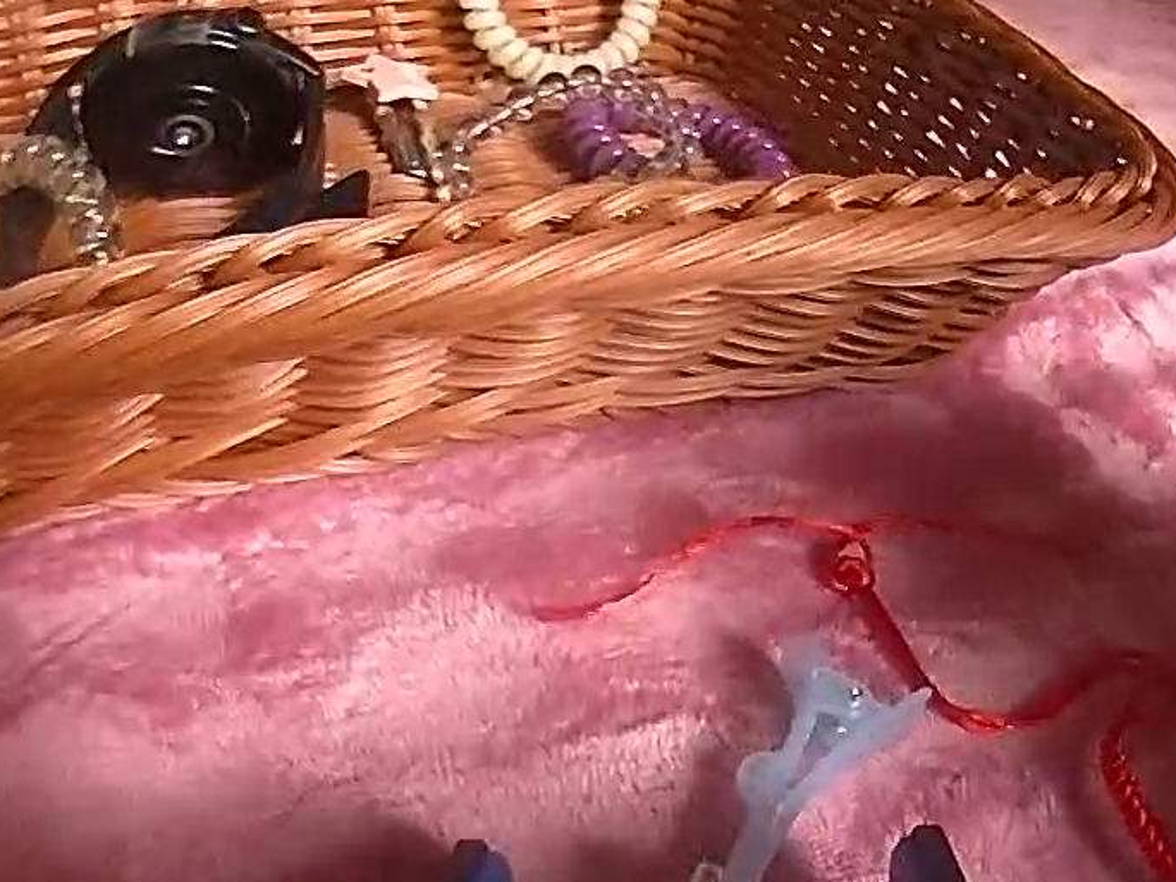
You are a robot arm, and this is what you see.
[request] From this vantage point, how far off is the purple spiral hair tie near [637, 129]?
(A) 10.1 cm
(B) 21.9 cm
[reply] B
